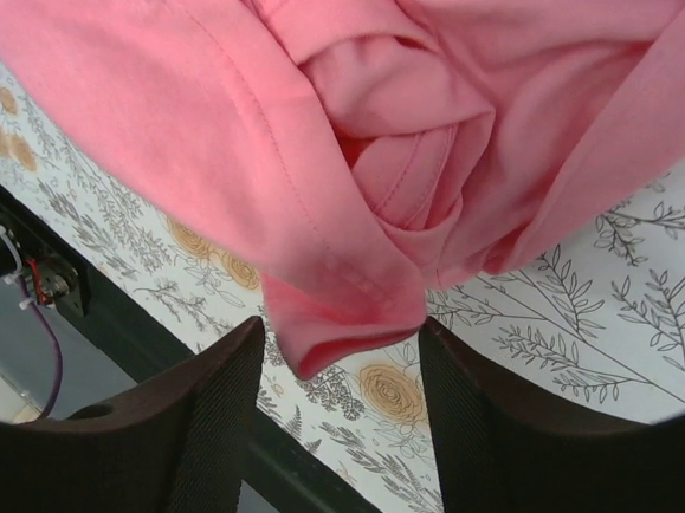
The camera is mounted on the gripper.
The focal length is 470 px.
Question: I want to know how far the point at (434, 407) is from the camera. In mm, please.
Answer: Roughly 123 millimetres.

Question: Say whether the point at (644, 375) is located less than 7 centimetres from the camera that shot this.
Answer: nope

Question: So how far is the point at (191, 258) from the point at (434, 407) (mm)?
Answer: About 203 millimetres, straight-line.

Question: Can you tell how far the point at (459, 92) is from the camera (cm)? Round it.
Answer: Somewhere near 13 centimetres.

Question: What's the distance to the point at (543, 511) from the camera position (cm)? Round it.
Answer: 6 centimetres or so.

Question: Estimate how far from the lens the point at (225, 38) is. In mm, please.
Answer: 128 millimetres from the camera.

